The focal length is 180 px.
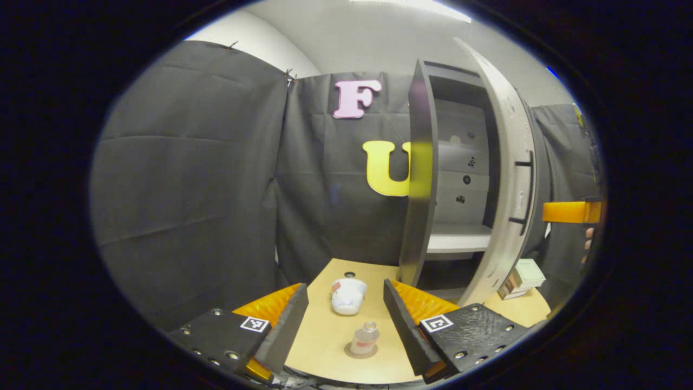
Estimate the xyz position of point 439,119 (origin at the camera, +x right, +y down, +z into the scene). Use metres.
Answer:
(0.416, -0.394, 0.614)

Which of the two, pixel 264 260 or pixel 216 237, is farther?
pixel 264 260

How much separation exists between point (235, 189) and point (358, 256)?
30.36 inches

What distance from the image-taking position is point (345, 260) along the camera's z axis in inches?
37.38

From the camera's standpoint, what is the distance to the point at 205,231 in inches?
21.08

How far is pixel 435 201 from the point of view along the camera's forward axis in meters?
0.395

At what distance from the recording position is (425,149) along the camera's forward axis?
17.62 inches

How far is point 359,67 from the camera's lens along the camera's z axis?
64.62 inches

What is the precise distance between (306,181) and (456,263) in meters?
0.902

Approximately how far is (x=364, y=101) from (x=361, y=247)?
3.151 ft

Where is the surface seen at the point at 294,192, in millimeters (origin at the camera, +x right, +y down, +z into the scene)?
(-285, -32, 935)

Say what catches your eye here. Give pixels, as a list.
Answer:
- round brown coaster (349, 353)
- tan table (319, 336)
- small clear bottle (365, 338)
- dark cabinet (419, 179)

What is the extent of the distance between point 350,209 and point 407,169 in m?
0.386

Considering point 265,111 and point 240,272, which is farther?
point 265,111

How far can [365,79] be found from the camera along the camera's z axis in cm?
84.5

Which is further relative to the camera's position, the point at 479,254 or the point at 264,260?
the point at 264,260

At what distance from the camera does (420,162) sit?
0.513 m

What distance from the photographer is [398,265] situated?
2.974 ft
